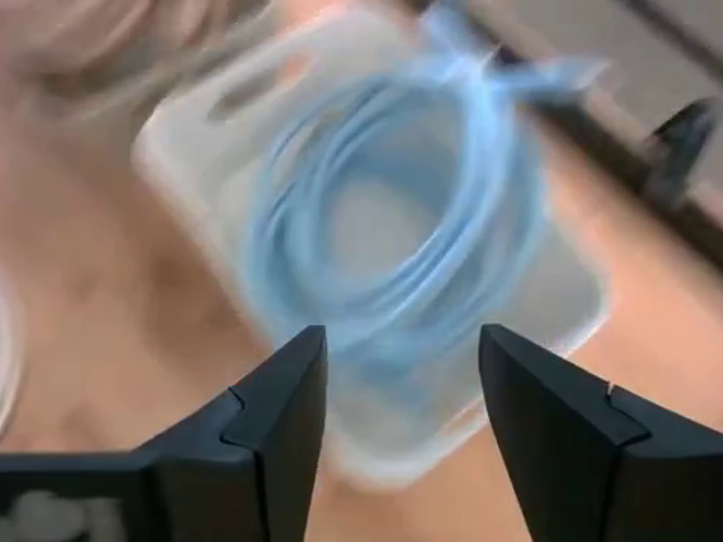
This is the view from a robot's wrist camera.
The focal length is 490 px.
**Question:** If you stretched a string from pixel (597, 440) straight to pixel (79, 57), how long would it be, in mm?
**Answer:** 277 millimeters

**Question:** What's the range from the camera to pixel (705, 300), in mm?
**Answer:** 300 millimeters

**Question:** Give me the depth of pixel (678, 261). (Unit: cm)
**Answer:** 30 centimeters

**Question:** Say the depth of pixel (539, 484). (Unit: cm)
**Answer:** 8 centimeters

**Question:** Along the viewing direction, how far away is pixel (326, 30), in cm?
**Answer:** 25 centimeters

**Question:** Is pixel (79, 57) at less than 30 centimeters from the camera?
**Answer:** yes

